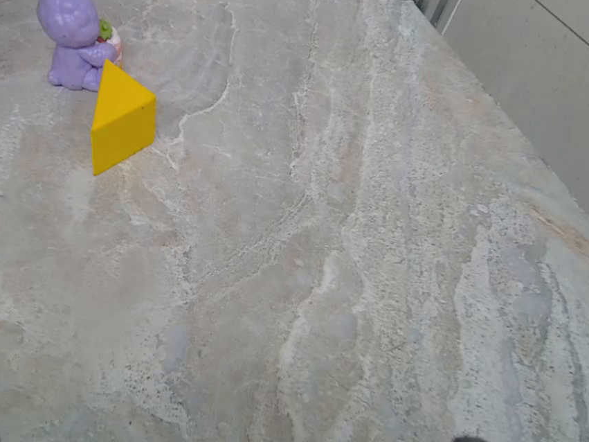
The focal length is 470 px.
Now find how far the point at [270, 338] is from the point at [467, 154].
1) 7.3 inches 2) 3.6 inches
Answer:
1
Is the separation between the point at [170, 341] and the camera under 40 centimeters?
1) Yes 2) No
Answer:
1
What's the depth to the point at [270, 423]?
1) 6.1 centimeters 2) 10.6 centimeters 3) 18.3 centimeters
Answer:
3
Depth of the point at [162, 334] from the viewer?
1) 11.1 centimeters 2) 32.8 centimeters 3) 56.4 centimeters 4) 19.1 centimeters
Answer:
4
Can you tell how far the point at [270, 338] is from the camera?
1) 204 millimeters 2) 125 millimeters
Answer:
1
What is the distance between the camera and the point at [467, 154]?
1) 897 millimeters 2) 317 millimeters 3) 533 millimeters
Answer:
2
